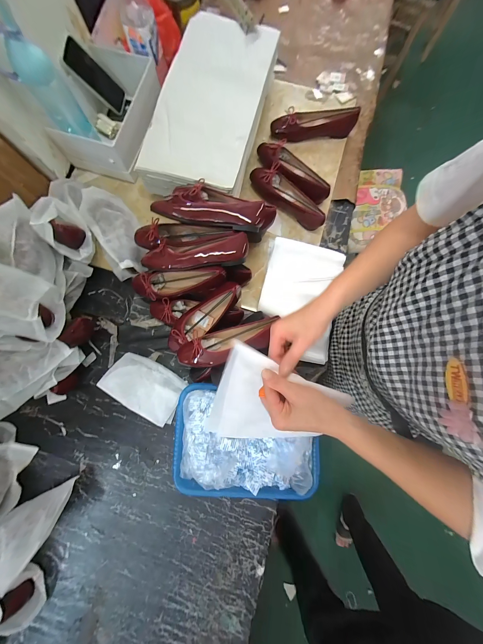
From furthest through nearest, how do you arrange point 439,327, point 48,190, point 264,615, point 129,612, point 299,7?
point 264,615 > point 299,7 > point 48,190 > point 129,612 > point 439,327

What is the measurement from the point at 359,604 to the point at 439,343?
1.744m

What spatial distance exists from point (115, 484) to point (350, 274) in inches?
28.57

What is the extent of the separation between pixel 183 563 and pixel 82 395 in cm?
48.7

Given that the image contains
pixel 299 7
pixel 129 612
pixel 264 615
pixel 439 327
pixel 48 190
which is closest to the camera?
pixel 439 327

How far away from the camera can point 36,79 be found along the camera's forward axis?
0.481 metres

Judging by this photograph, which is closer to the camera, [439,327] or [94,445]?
[439,327]

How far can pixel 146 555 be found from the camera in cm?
54.6

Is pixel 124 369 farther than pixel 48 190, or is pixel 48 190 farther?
pixel 48 190

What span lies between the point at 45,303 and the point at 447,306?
0.694 meters

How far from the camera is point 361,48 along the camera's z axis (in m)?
0.779

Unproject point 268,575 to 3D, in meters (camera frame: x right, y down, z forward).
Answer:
(0.149, 1.381, 1.216)

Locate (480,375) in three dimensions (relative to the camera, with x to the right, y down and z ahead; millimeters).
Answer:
(192, 43, 179)

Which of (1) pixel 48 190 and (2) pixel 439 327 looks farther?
(1) pixel 48 190

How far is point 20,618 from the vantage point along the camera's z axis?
484 mm

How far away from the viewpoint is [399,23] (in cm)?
110.7

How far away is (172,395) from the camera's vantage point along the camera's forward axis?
1.965ft

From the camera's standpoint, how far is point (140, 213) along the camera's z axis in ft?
2.168

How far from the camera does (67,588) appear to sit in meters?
0.531

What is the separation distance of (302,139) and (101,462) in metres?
1.114

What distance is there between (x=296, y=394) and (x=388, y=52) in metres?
2.001

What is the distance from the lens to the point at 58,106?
0.536m

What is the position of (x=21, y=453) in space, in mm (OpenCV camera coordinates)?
(-556, 333, 564)
